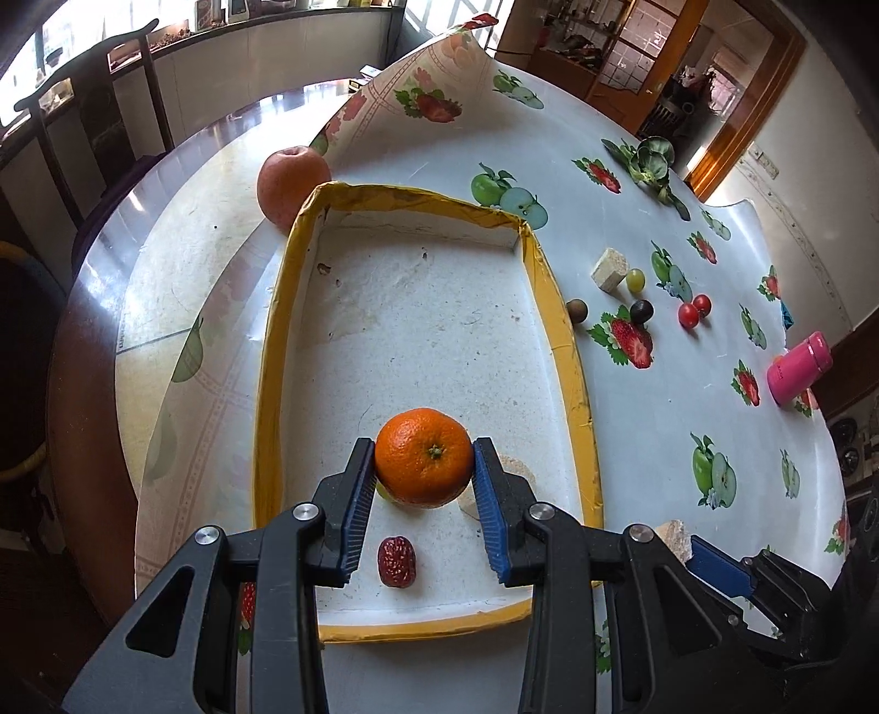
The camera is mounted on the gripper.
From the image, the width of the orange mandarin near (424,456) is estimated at 3.3cm.
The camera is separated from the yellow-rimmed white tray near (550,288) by 24.2cm.
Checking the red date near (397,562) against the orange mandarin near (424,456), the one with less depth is the orange mandarin.
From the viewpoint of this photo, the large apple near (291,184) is 22.9cm away.
